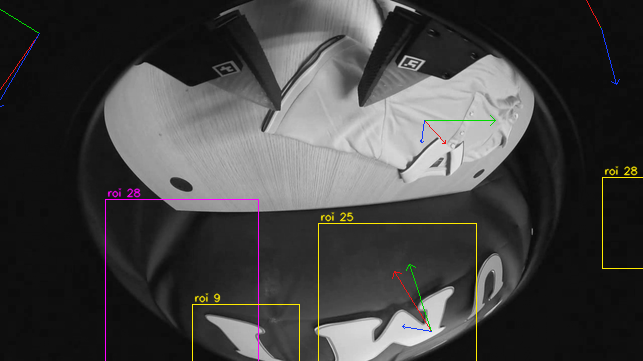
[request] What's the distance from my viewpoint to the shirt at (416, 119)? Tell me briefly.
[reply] The depth is 18.9 cm.
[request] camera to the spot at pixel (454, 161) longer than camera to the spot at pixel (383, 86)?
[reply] Yes.
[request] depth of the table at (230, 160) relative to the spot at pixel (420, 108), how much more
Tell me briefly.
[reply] About 6.4 cm further away.
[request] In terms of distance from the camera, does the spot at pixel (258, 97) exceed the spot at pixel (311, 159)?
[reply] No.
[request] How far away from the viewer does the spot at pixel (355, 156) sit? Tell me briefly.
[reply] Roughly 26.3 cm from the viewpoint.
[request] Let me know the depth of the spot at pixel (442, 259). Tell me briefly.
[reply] 28.3 cm from the camera.
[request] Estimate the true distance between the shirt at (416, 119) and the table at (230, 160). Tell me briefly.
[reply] I get 29.9 cm.
